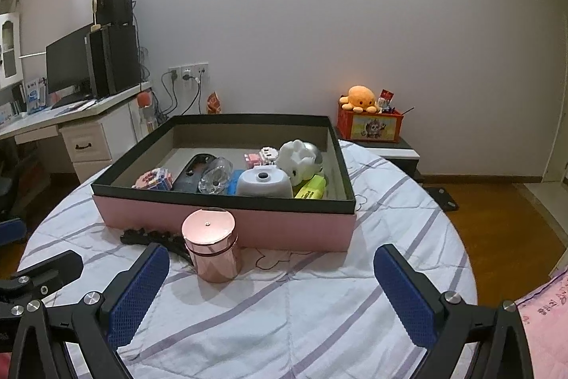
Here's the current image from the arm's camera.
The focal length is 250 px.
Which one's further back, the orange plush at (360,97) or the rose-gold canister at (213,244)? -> I'd go with the orange plush.
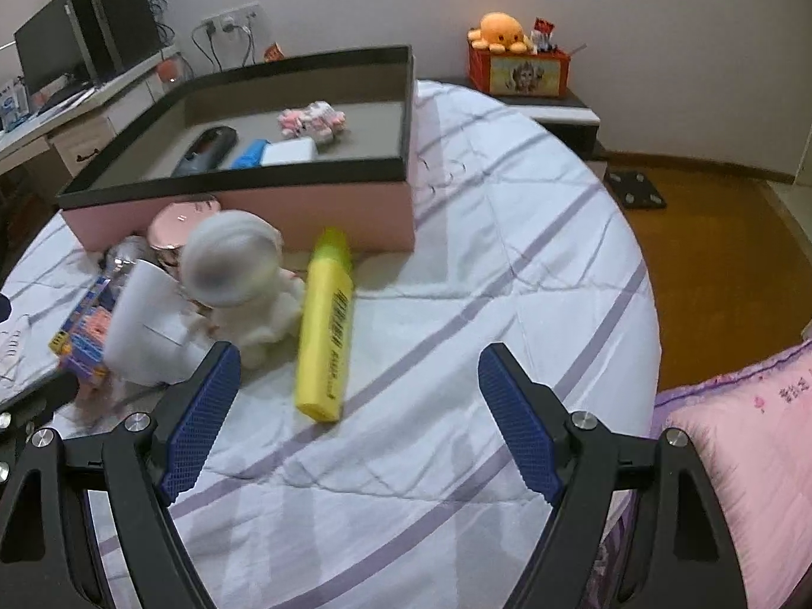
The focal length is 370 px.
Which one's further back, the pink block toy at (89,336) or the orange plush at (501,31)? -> I'd go with the orange plush.
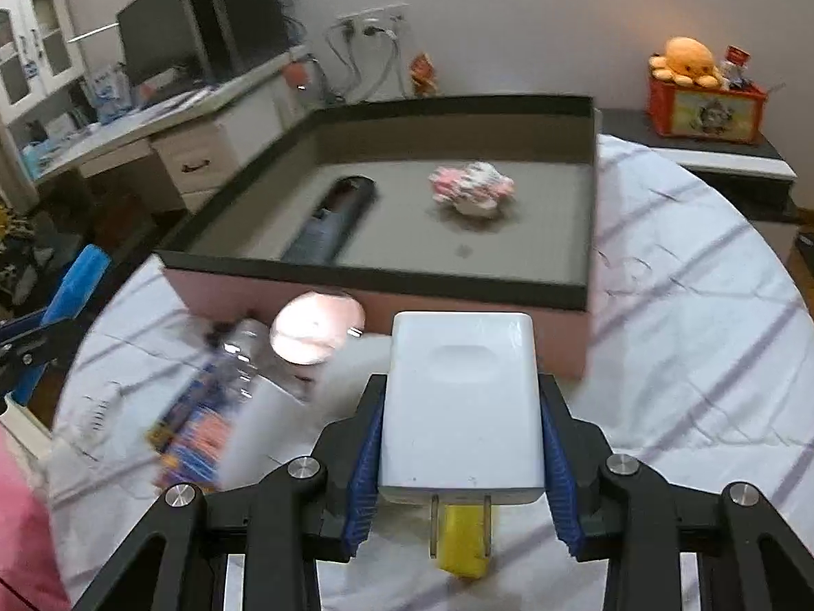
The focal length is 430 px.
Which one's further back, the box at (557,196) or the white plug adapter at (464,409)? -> I'd go with the box.
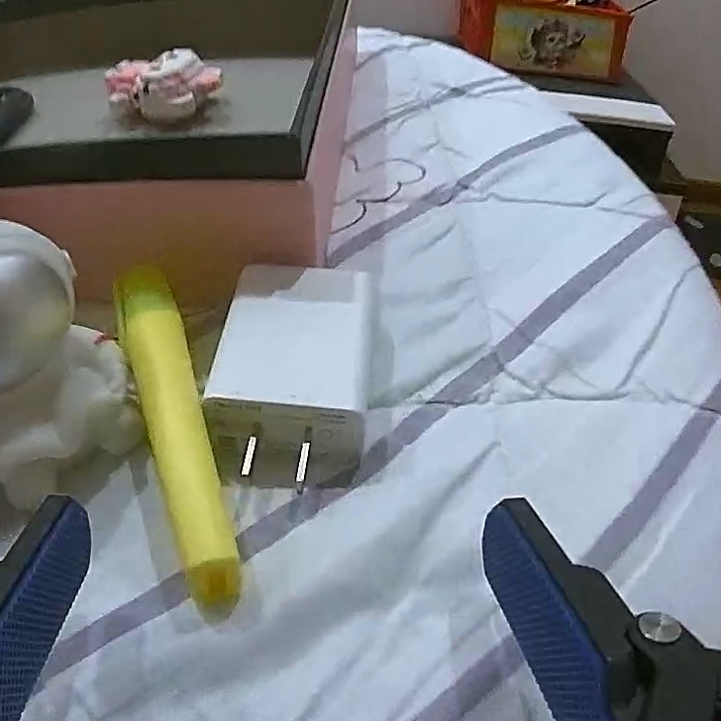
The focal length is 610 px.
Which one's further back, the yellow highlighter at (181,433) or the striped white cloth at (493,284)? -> I'd go with the striped white cloth.
